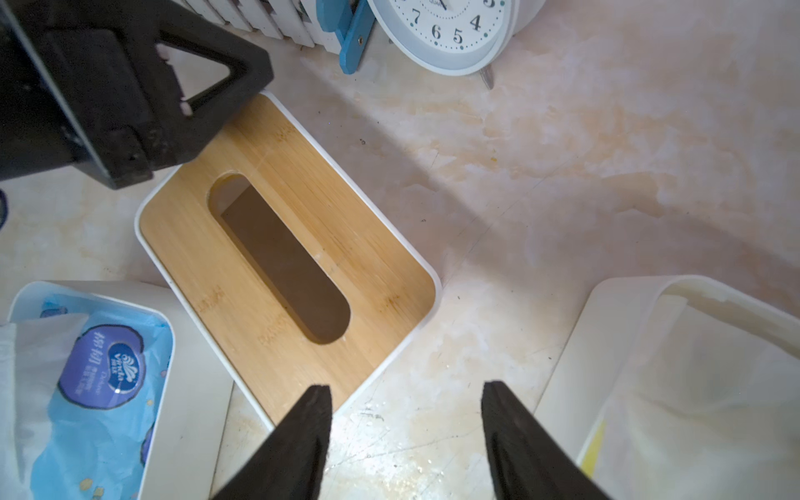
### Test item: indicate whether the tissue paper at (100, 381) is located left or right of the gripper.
Left.

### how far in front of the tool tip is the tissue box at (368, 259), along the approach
Around 6.8 cm.

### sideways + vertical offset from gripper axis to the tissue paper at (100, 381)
Left: 17.8 cm, down: 5.2 cm.

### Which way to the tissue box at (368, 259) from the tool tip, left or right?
Left.

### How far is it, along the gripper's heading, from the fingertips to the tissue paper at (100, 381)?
Around 5.0 cm.

